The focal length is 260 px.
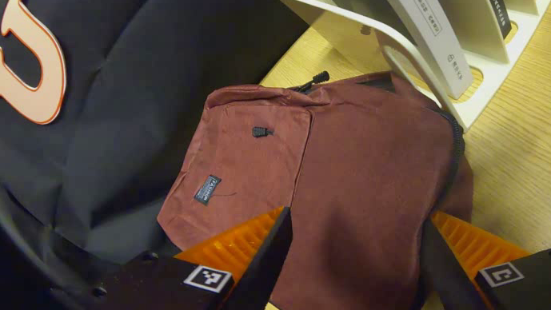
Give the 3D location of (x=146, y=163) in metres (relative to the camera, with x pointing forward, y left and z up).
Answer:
(0.601, 0.334, -0.039)

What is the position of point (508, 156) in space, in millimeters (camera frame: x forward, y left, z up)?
(147, -188, -12)

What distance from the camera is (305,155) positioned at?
0.911 ft

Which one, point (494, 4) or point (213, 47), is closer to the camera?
point (494, 4)

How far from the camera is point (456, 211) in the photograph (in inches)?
5.95

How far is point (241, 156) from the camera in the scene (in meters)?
0.355

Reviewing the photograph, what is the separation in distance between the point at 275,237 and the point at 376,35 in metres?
0.152

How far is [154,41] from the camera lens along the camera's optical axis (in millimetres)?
408

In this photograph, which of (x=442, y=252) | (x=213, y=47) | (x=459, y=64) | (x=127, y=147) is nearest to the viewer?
(x=442, y=252)

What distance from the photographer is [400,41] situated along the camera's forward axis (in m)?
0.117

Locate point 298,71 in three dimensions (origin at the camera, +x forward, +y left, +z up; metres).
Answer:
(0.477, -0.042, 0.186)

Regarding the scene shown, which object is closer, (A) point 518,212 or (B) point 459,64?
(A) point 518,212

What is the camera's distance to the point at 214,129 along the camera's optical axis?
1.352ft

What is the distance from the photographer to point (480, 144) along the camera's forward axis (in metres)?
0.171

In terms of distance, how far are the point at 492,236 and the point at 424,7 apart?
17.6cm

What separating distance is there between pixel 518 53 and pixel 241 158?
36.9 cm

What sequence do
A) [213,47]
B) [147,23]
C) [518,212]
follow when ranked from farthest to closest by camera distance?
1. [213,47]
2. [147,23]
3. [518,212]

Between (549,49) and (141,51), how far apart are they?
0.619m

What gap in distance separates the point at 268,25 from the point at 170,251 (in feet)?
2.668

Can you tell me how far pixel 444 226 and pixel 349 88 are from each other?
0.618 feet

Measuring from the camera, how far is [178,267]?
0.283ft

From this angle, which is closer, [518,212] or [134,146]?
[518,212]

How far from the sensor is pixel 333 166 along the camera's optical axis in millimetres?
241
